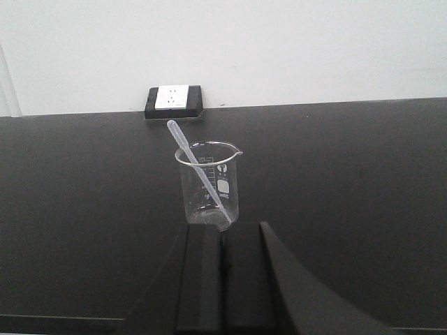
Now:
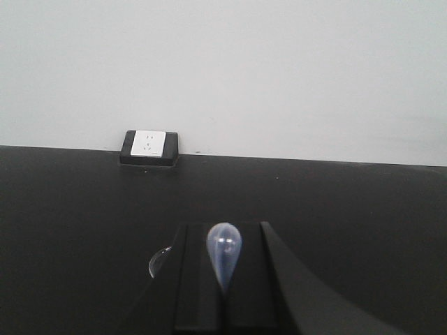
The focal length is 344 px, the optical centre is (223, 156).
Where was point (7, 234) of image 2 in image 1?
[37, 171]
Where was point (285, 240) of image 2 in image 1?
[318, 159]
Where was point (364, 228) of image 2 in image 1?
[405, 145]
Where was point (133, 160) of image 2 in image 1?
[158, 114]
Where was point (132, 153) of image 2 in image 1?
[156, 107]
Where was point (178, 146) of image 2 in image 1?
[202, 100]
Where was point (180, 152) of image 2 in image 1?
[205, 106]
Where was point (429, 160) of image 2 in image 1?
out of view
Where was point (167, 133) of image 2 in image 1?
[190, 86]
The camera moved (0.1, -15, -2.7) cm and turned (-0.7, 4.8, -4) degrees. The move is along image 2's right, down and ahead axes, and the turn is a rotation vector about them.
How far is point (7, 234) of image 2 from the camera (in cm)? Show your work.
Same point in image 1: (37, 171)
Lens distortion: small
Without the rotation = (37, 171) rotated by (0.7, -4.8, 4) degrees = (-3, 153)
Shift in y = 153 - 234 = -81 px
Pixels from centre = 153 - 156 = -3 px
Depth = (focal length * move down - pixels from centre * move ahead) / shift = (344 * (-15) - (-3) * (-2.7)) / (-81) = (-5160 - 8.1) / (-81) = -5168.1 / (-81) = 63.8 cm
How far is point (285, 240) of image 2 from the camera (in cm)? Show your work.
Same point in image 1: (318, 159)
Lens distortion: small
Without the rotation = (318, 159) rotated by (0.7, -4.8, 4) degrees = (287, 160)
Shift in y = 160 - 240 = -80 px
Pixels from centre = 160 - 156 = 4 px
Depth = (focal length * move down - pixels from centre * move ahead) / shift = (344 * (-15) - 4 * (-2.7)) / (-80) = (-5160 - (-10.8)) / (-80) = -5149.2 / (-80) = 64.4 cm
